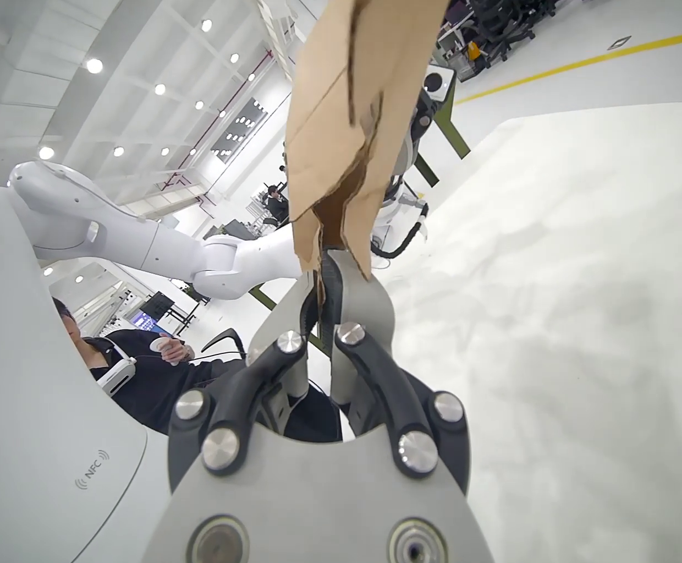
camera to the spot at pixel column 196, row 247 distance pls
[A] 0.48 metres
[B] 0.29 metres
A

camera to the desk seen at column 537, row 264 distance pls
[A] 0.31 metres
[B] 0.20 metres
A

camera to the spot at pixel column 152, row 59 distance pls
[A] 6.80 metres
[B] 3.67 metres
B

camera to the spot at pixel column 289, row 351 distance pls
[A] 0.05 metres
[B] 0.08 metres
B

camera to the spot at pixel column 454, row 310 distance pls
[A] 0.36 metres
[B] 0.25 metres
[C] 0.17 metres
A

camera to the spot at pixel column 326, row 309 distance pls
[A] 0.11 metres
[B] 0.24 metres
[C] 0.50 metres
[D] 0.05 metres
A

